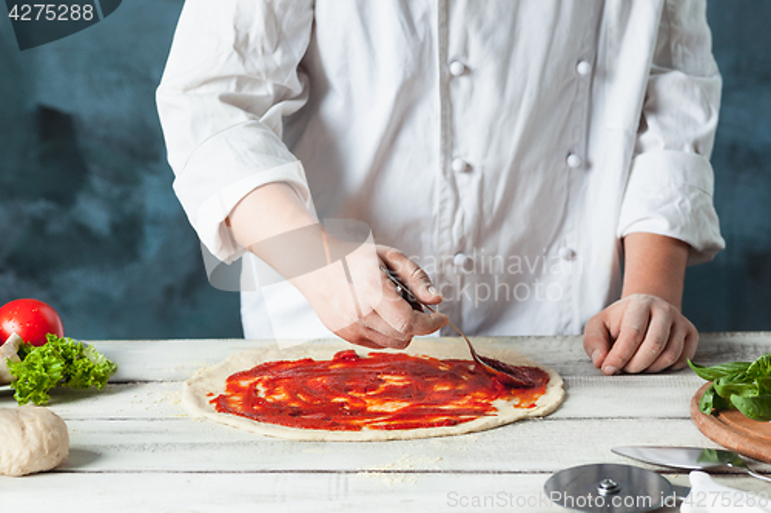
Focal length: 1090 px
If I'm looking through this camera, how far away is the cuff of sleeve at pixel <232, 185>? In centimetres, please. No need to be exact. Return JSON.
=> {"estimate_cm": 94}
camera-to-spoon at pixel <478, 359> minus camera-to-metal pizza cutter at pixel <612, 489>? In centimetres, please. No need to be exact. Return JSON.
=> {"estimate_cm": 21}
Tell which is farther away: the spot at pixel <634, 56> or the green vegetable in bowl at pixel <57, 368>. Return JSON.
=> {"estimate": "spot at pixel <634, 56>"}
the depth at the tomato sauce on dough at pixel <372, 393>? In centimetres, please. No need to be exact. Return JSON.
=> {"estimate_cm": 90}
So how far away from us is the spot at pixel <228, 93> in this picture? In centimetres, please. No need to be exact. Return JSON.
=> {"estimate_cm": 99}
